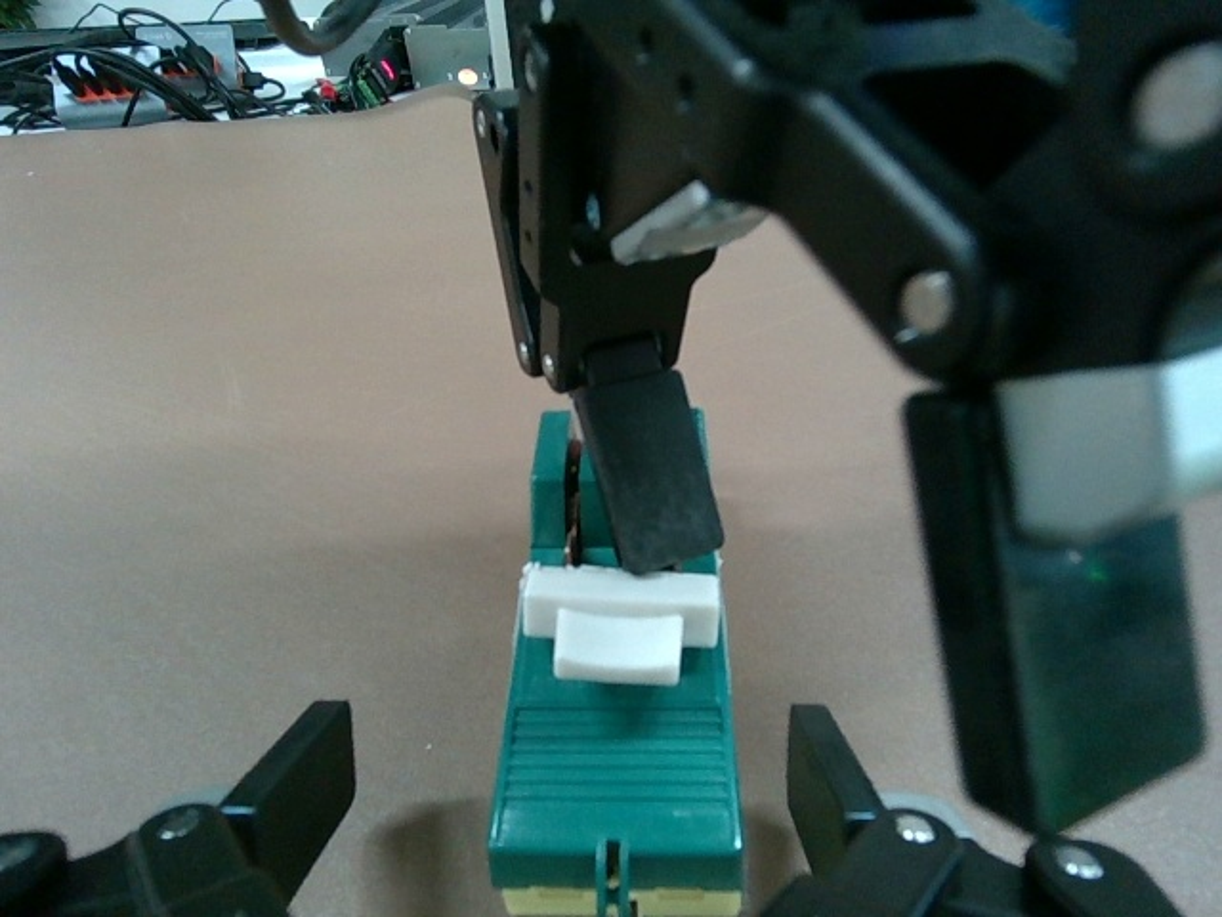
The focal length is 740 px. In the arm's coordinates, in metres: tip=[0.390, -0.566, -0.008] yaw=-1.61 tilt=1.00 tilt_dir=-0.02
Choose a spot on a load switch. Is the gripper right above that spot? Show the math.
Load switch: pixel (615, 736)
Going straight down, the gripper lands at: (570, 746)
Offset right in the image ~ 0.011 m
Offset up in the image ~ -0.016 m
Image right, in the arm's axes = (cos(yaw), sin(yaw)) = (cos(-1.61), sin(-1.61)) = (-0.039, -0.999)
Image up, in the arm's axes = (-sin(yaw), cos(yaw)) = (0.999, -0.039)
Move = offset right * image right + offset up * image up = 0.011 * (-0.039, -0.999) + (-0.016) * (0.999, -0.039) = (-0.016, -0.010) m
Target = tip + move = (0.390, -0.566) + (-0.016, -0.010) = (0.374, -0.576) m
Length of the move = sqrt((-0.016)**2 + (-0.010)**2) = 0.019 m
Lined up (within 0.02 m)? 0.019 < 0.02, so yes
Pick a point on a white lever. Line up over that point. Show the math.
White lever: pixel (619, 619)
Going straight down, the gripper lands at: (570, 746)
Offset right in the image ~ 0.013 m
Offset up in the image ~ 0.002 m
Image right, in the arm's axes = (cos(yaw), sin(yaw)) = (cos(-1.61), sin(-1.61)) = (-0.039, -0.999)
Image up, in the arm's axes = (-sin(yaw), cos(yaw)) = (0.999, -0.039)
Move = offset right * image right + offset up * image up = 0.013 * (-0.039, -0.999) + 0.002 * (0.999, -0.039) = (0.001, -0.013) m
Target = tip + move = (0.390, -0.566) + (0.001, -0.013) = (0.391, -0.579) m
Length of the move = sqrt(0.001**2 + (-0.013)**2) = 0.013 m
Lined up already (within 0.02 m)? 0.013 < 0.02, so yes
